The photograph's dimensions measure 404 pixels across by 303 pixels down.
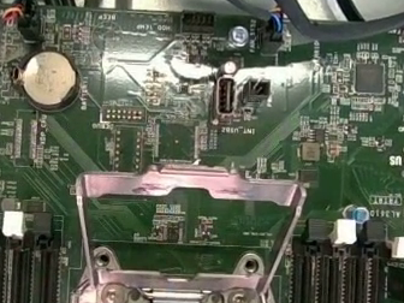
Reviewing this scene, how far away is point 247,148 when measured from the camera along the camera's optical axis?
0.186 m

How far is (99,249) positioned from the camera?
17.3 cm

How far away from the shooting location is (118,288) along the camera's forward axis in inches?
6.56

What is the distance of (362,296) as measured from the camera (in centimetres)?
17.8

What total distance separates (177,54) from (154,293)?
0.091 metres

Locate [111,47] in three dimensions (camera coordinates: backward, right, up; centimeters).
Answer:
(-18.6, -3.5, 4.0)

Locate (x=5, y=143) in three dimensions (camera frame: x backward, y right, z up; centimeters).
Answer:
(-17.6, -7.4, 0.3)

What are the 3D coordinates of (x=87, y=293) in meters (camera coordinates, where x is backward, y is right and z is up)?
(-0.169, -0.042, -0.052)

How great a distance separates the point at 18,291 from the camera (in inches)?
6.54

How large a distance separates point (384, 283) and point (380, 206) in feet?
0.098

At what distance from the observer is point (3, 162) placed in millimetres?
175

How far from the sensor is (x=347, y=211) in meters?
0.187

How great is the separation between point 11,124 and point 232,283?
10.2 centimetres

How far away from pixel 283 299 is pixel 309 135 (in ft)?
0.208

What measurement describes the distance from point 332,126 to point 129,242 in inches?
3.55

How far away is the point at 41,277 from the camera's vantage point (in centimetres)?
16.8

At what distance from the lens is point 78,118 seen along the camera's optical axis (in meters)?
0.181
